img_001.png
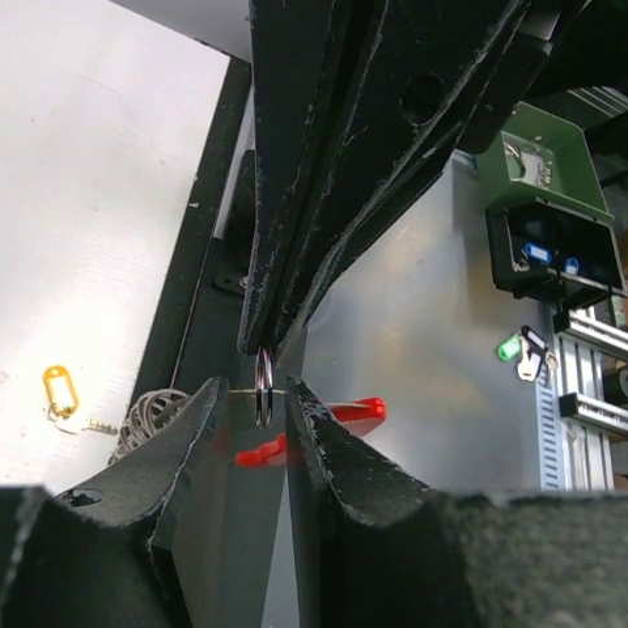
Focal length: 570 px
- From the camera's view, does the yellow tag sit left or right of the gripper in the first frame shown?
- Left.
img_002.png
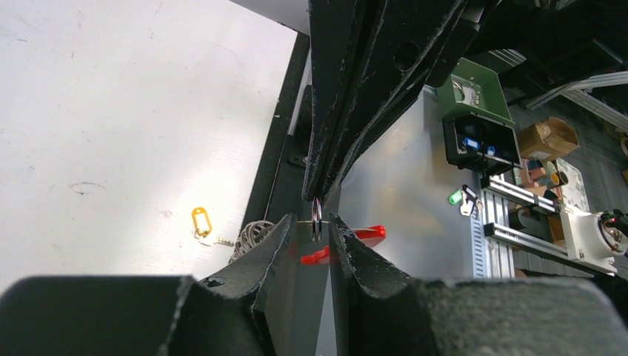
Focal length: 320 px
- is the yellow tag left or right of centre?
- Left.
